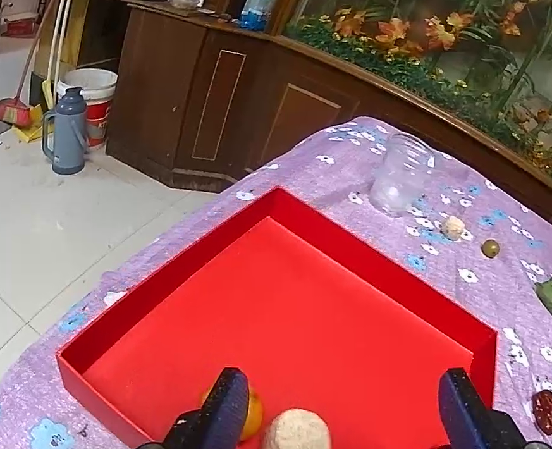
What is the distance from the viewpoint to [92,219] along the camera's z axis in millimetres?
1376

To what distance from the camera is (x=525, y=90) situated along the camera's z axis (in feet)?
3.767

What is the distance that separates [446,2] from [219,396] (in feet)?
4.757

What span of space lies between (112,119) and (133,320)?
168.6 centimetres

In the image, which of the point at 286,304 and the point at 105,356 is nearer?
the point at 105,356

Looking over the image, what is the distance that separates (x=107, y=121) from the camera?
5.500ft

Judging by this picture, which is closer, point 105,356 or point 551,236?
point 105,356

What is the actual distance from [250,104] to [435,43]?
29.42 inches

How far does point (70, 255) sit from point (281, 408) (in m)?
1.225

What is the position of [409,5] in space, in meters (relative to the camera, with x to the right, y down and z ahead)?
(0.434, -0.806, 1.183)

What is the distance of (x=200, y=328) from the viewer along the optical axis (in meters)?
0.237

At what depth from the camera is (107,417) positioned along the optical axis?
0.527ft

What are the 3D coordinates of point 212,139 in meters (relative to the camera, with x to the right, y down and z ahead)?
(-0.275, -0.359, 1.607)

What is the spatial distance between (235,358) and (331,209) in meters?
0.232

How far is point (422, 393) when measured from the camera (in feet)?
0.827

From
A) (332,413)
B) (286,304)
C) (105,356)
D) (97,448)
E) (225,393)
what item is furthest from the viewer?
(286,304)

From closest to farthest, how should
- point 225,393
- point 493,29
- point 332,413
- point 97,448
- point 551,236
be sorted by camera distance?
point 225,393 → point 97,448 → point 332,413 → point 551,236 → point 493,29

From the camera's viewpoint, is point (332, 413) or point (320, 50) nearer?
point (332, 413)

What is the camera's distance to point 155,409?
0.186 m

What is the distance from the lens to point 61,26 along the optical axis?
153.8 centimetres

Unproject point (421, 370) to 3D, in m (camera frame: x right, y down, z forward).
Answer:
(0.110, 0.112, 0.269)

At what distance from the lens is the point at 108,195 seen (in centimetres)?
151.0

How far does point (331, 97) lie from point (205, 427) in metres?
1.412
